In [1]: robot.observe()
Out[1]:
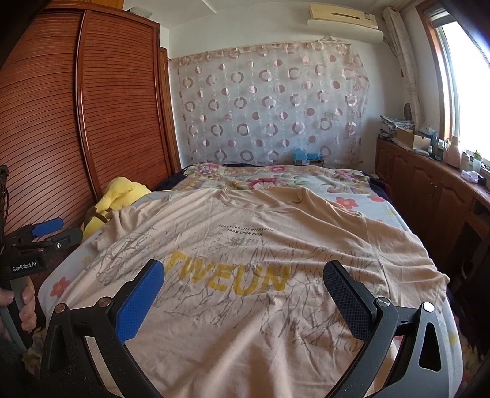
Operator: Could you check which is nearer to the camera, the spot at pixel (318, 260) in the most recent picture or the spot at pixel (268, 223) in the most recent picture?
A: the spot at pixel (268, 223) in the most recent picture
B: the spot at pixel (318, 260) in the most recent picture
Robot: B
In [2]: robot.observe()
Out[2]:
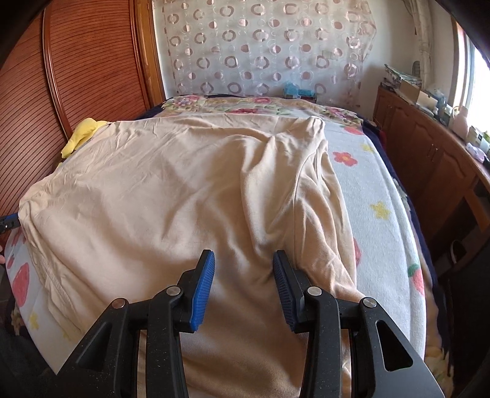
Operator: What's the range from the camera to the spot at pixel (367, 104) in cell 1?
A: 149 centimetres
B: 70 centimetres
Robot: A
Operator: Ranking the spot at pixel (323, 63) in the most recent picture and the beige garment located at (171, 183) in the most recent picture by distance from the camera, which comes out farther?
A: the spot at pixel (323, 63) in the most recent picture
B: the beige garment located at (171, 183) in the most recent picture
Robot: A
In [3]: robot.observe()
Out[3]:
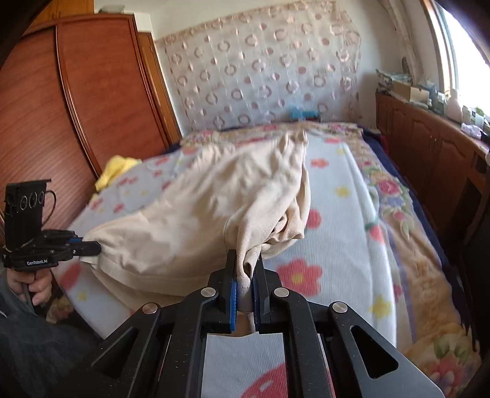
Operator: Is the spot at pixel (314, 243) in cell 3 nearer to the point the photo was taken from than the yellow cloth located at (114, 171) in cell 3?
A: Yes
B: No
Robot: A
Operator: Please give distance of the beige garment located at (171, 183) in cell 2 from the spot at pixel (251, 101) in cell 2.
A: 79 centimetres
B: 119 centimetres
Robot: B
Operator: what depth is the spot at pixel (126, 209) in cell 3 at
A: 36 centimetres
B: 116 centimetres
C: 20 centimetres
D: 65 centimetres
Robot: A
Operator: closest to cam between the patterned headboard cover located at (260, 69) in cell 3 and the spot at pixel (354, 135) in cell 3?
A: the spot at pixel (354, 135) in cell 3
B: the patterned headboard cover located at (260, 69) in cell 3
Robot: A
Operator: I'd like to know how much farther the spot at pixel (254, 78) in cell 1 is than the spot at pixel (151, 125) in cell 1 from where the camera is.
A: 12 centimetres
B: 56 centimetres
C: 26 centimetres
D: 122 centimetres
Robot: B
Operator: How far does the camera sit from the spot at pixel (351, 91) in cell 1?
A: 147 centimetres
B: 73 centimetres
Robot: A
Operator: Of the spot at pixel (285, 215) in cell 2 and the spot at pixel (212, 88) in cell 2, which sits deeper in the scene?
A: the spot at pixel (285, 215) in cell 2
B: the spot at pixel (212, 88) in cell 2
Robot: B
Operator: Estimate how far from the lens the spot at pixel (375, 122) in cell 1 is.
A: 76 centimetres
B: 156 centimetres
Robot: B
